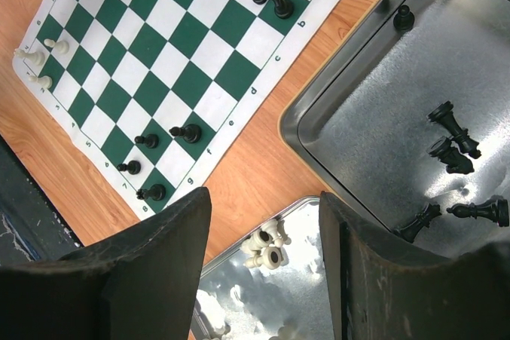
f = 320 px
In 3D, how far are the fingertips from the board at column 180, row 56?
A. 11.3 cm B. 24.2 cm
B
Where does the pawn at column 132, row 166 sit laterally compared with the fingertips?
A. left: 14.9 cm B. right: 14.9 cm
A
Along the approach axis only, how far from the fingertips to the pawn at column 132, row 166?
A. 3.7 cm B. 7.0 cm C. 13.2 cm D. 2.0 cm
C
